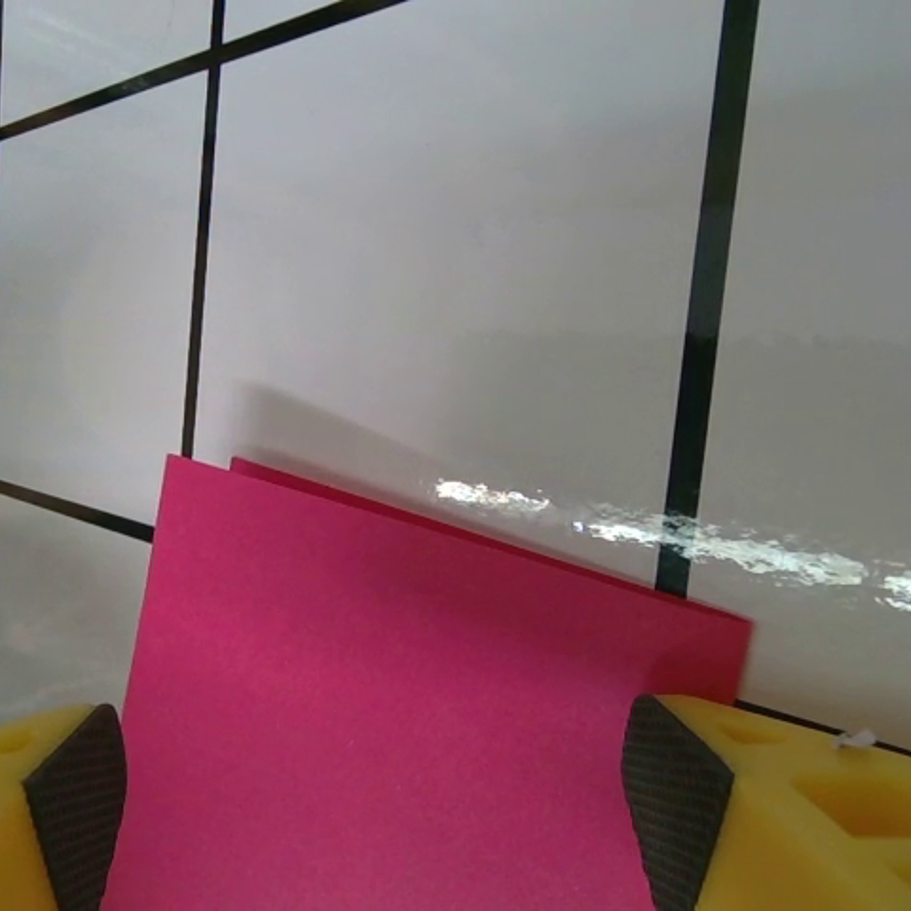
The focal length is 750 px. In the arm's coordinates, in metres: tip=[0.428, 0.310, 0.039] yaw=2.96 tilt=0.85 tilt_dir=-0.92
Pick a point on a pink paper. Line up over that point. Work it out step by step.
Pink paper: at (378, 706)
Going straight down, the gripper lands at: (457, 709)
Offset right in the image ≈ -0.014 m
Offset up in the image ≈ -0.002 m
Image right, in the arm's axes = (cos(yaw), sin(yaw)) = (cos(2.96), sin(2.96)) = (-0.984, 0.181)
Image up, in the arm's axes = (-sin(yaw), cos(yaw)) = (-0.181, -0.984)
Move = offset right × image right + offset up × image up = -0.014 × (-0.984, 0.181) + (-0.002) × (-0.181, -0.984) = (0.014, -0.001) m
Goal = tip + move = (0.428, 0.310) + (0.014, -0.001) = (0.442, 0.309) m
Distance to move = √(0.014² + (-0.001)²) = 0.014 m
Already lined up (within 0.02 m)? 0.014 < 0.02, so yes
